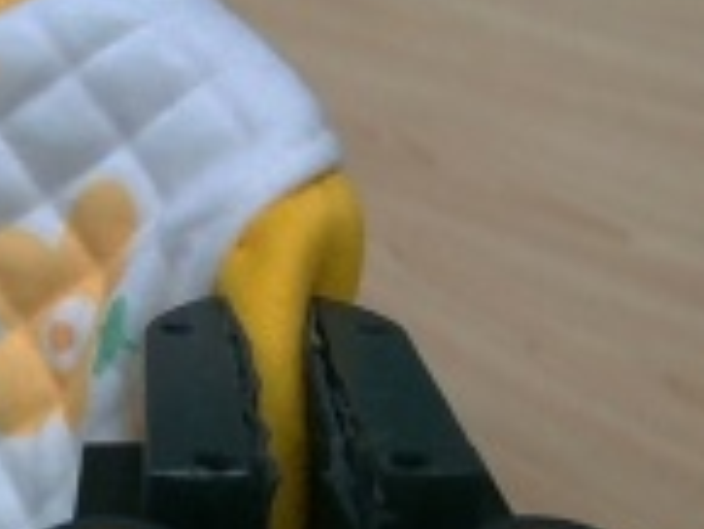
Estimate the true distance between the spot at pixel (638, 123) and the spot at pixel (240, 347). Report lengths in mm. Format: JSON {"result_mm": 334}
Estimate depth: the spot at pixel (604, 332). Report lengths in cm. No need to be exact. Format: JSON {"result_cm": 32}
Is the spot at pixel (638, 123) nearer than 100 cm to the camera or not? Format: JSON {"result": true}
